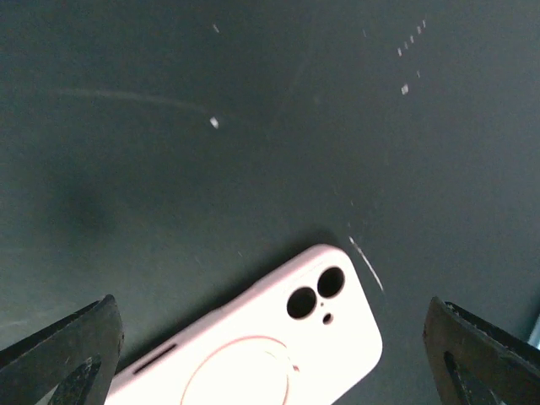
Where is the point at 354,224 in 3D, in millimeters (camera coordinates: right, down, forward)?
(45, 11, 180)

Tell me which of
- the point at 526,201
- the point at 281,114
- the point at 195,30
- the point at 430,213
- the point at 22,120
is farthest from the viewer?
the point at 526,201

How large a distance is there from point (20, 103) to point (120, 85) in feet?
0.107

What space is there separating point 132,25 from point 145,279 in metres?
0.098

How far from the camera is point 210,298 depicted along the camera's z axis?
0.482ft

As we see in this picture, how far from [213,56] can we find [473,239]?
20.7cm

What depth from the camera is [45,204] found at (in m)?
0.116

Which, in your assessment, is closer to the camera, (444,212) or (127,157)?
(127,157)

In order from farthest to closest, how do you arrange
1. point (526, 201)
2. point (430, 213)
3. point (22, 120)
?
point (526, 201) → point (430, 213) → point (22, 120)

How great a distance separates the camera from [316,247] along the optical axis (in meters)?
0.163

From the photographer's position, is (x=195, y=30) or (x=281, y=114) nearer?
(x=195, y=30)

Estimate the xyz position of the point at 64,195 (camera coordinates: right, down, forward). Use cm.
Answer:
(-7.4, -0.4, 11.9)

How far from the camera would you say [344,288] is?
6.41 inches

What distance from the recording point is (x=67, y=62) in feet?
0.380

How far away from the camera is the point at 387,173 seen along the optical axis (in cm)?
18.8

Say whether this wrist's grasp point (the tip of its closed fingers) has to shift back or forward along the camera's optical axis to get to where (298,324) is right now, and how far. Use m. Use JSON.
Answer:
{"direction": "forward", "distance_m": 0.056}

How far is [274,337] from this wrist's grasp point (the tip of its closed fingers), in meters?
0.058

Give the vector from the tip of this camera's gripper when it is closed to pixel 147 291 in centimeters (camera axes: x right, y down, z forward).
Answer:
(-5.1, 0.2, 3.9)

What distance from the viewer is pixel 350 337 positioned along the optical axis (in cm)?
16.8

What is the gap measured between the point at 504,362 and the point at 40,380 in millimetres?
90

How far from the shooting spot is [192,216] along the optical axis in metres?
0.140

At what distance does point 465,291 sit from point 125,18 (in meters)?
0.254

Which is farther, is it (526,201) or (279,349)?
(526,201)

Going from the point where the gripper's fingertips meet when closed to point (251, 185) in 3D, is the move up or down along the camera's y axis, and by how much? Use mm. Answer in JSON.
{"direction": "up", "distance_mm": 42}

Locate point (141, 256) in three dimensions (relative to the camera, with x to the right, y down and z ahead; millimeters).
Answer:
(-52, 20, 132)

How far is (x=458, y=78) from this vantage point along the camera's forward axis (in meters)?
0.209
